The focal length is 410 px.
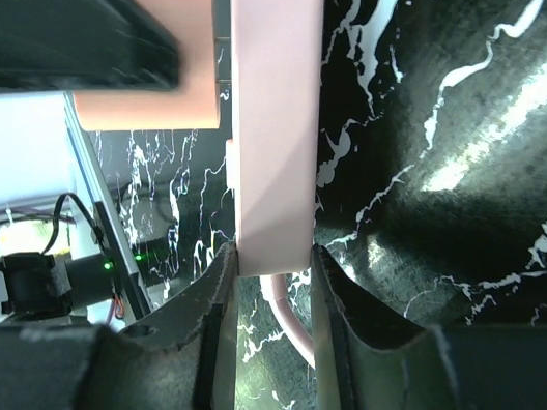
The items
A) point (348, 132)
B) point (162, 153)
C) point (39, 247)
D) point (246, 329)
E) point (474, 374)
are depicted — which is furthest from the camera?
point (39, 247)

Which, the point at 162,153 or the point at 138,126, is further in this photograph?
the point at 162,153

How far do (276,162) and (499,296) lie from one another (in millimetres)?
77

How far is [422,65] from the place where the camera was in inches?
4.64

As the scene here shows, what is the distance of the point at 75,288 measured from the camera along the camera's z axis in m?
0.489

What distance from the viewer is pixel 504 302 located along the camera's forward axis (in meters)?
0.112

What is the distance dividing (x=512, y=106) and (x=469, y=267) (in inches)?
1.87

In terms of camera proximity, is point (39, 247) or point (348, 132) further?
point (39, 247)

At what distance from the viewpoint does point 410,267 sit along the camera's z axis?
137 millimetres

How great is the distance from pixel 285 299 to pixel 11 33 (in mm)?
123

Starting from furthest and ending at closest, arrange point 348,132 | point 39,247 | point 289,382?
point 39,247
point 289,382
point 348,132

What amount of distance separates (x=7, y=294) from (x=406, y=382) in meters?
0.487

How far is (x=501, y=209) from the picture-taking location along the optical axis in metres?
0.107

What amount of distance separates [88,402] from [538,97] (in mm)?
108

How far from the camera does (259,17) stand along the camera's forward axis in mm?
119

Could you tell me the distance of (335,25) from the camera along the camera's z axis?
143mm

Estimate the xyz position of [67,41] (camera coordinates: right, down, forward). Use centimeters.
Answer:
(-5.1, -4.0, 10.0)

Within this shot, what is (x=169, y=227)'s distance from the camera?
0.342m

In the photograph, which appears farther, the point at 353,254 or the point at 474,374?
the point at 353,254

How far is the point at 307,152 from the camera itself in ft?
0.433

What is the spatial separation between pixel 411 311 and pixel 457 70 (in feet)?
0.264

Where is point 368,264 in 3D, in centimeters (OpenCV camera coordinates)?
(3.6, 2.3, 15.4)

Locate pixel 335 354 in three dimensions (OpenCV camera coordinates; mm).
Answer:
(13, 31, 83)
